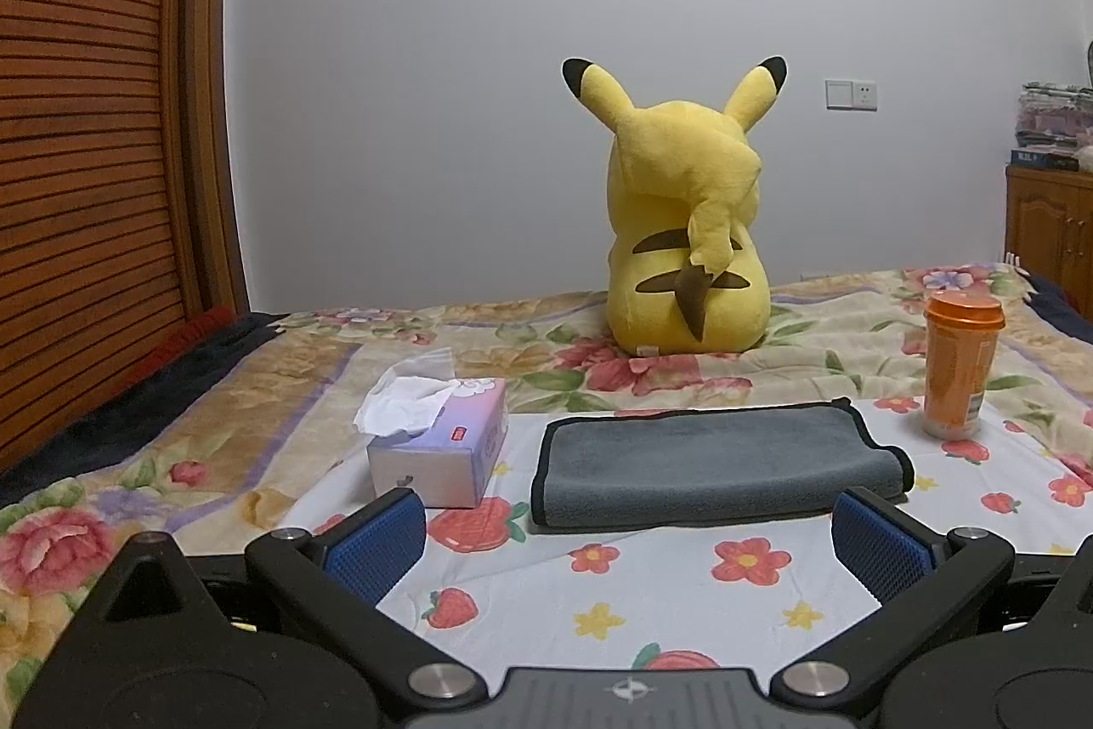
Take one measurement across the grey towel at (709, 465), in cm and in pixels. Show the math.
True size ≈ 30.0 cm
Edge pixels: (535, 477), (905, 453)
Size in pixels = √((905 − 535)² + (477 − 453)²) = 371 px
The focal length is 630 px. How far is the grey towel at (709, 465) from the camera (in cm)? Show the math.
Depth = focal length × true size / size in pixels = 630 × 30.0 / 371 = 50.9 cm
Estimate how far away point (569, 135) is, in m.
1.755
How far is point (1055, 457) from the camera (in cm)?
53.6
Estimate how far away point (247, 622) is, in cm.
8.3
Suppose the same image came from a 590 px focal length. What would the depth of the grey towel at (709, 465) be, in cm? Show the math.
Depth = focal length × true size / size in pixels = 590 × 30.0 / 371 = 47.7 cm
